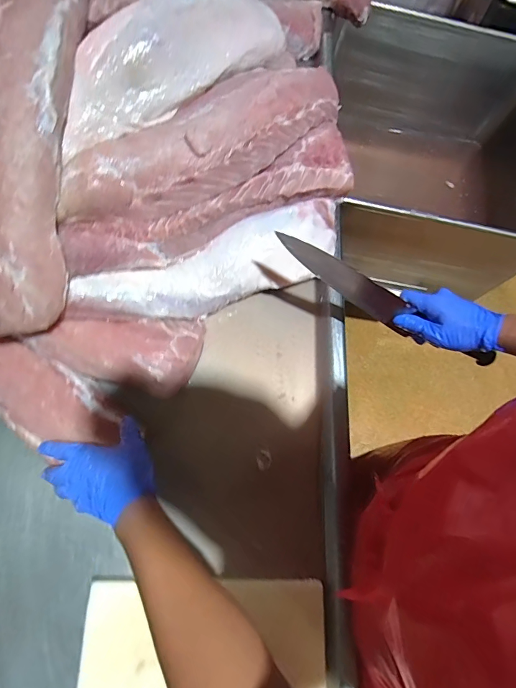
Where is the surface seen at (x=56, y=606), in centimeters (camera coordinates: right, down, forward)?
(-26.9, 35.1, 53.3)

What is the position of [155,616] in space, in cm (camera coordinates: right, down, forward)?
(-8.8, 23.4, 34.0)

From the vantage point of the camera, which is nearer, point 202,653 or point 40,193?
point 202,653

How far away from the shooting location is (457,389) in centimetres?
147.5

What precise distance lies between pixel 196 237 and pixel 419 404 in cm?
118.2

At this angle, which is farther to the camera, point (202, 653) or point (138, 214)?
point (138, 214)

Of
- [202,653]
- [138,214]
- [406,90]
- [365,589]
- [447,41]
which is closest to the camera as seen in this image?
[202,653]

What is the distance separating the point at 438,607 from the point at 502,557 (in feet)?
0.214

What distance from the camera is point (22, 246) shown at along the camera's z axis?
1.570 ft

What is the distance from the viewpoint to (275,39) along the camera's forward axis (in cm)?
63.1

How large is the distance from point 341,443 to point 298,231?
0.328m

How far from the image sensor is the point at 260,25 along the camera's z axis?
60.2cm

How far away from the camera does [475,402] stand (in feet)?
4.697

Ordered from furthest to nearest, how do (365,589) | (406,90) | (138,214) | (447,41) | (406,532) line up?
(406,90) → (447,41) → (138,214) → (365,589) → (406,532)

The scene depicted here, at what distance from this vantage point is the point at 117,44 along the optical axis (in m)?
0.504

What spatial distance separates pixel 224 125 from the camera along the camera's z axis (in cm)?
54.5

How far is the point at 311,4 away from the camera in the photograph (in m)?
0.817

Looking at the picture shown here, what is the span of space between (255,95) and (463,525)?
577mm

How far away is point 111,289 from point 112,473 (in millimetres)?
263

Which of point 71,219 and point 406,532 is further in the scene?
point 71,219

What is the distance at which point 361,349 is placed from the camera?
1.583 metres

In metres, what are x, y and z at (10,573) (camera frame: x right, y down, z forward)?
(-0.339, 0.314, 0.548)

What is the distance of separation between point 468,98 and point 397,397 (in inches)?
40.29
